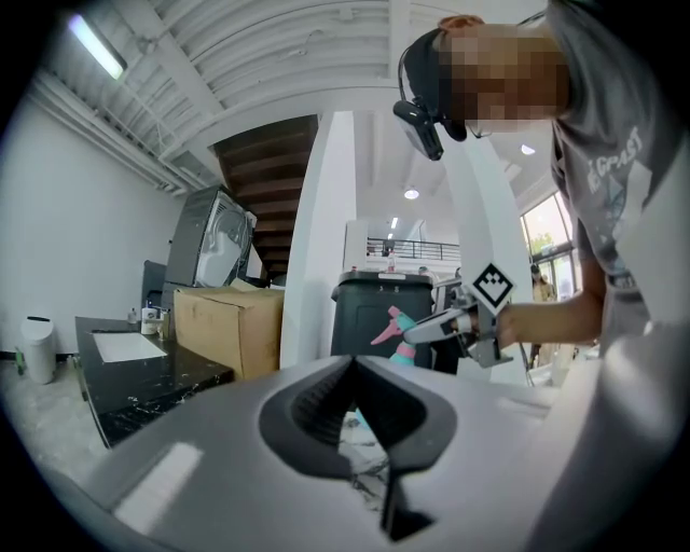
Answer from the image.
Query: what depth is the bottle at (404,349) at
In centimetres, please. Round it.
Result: 25 cm
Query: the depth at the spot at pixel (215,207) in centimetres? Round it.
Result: 103 cm
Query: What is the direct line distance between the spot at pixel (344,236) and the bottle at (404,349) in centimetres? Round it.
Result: 179 cm
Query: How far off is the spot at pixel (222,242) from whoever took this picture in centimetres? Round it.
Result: 114 cm
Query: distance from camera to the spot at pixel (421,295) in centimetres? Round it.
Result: 79 cm
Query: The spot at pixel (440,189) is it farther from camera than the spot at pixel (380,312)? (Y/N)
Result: Y
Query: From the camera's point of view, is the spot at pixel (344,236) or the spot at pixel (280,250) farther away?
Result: the spot at pixel (280,250)
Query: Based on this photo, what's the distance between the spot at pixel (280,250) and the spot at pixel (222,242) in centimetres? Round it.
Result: 141 cm
